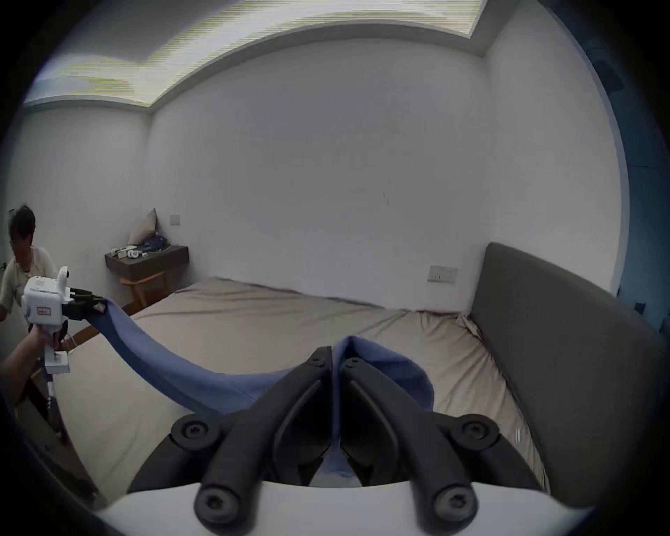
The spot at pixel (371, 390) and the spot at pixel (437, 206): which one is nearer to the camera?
the spot at pixel (371, 390)

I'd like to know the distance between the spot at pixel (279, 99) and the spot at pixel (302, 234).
about 37.2 inches

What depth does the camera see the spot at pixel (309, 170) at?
about 42.4 inches

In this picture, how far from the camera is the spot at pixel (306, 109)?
about 37.8 inches

